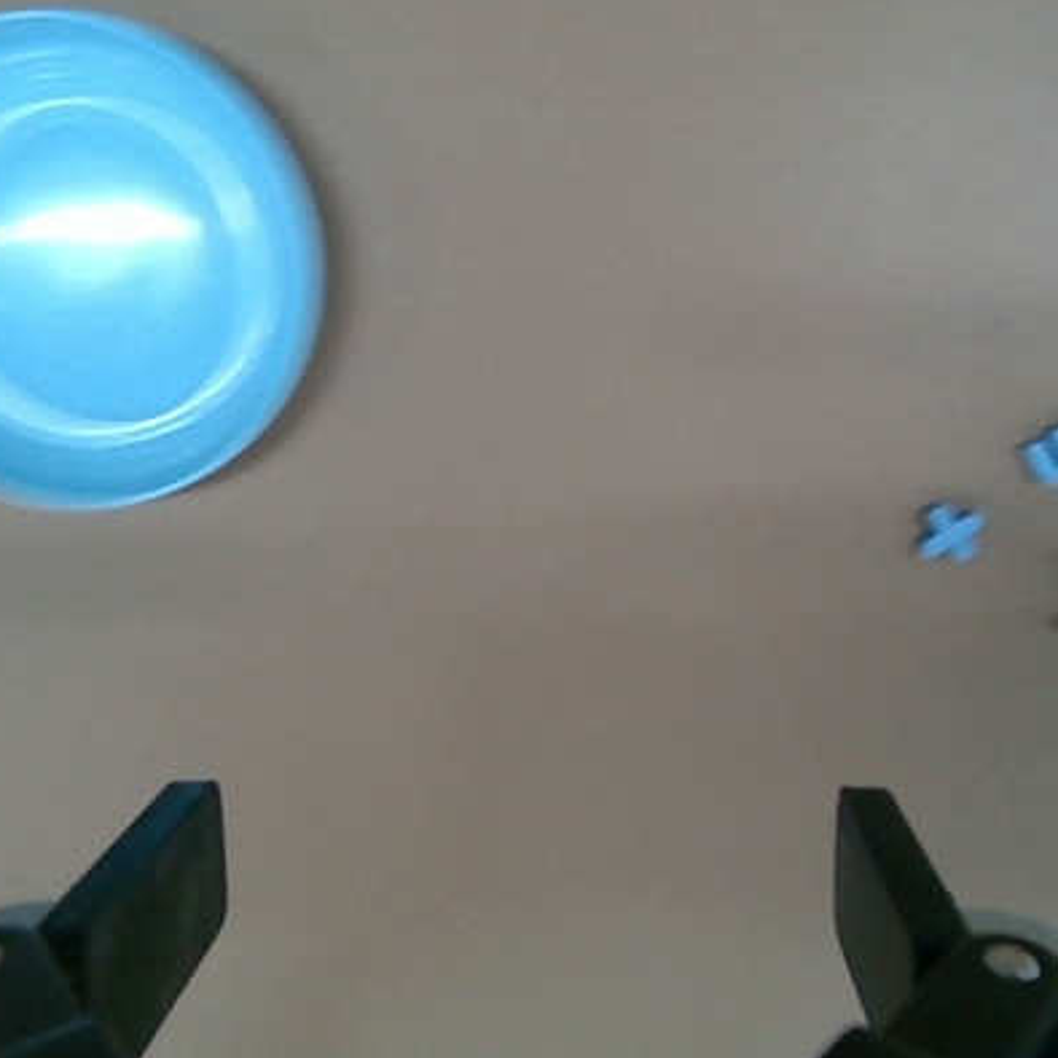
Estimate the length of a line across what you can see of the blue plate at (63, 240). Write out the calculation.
Actual size ~ 19.9 cm
Opposite edges: (63, 12), (63, 506)
Apparent size = 506 - 12 = 494 px
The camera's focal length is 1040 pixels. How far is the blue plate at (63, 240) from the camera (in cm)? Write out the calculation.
Depth = focal length * actual size / apparent size = 1040 * 19.9 / 494 = 41.9 cm
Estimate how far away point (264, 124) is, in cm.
43.4
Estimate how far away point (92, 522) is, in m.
0.463
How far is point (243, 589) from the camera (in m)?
0.472
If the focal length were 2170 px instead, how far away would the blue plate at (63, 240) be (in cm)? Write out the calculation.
Depth = focal length * actual size / apparent size = 2170 * 19.9 / 494 = 87.4 cm
